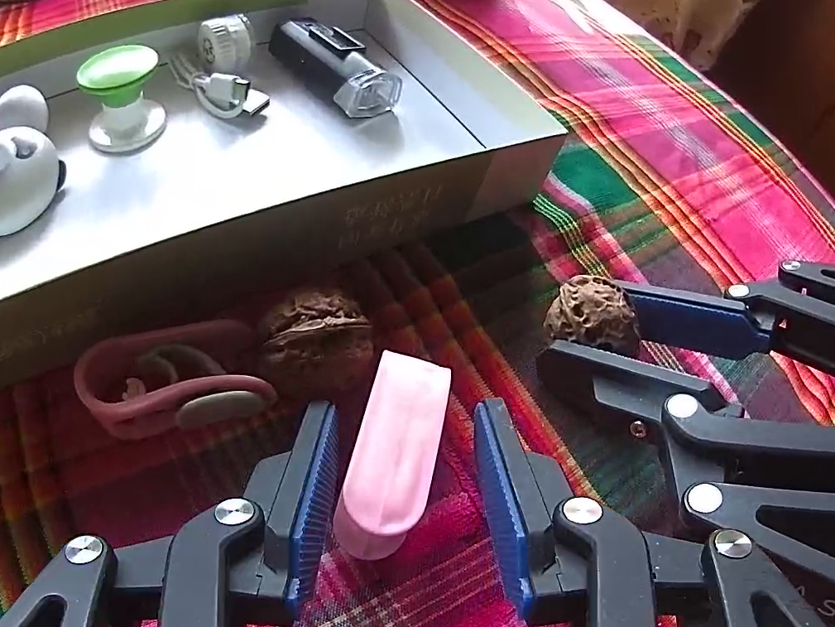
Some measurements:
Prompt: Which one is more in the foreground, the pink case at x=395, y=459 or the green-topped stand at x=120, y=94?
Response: pink case

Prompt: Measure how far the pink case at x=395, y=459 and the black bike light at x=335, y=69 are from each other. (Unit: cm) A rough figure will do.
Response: 16

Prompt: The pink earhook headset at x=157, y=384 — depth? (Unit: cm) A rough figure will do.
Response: 11

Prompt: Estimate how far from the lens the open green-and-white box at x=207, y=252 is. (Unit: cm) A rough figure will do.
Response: 12

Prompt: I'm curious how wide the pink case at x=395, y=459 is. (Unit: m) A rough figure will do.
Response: 0.02

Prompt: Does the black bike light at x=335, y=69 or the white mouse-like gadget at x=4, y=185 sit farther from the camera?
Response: black bike light

